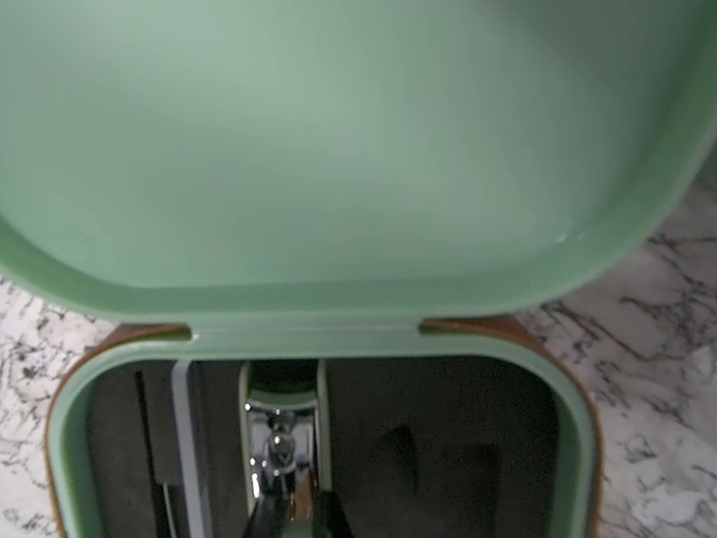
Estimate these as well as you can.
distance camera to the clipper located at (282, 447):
0.092m
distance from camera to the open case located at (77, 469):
0.090m
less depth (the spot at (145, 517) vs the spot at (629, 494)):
The spot at (145, 517)
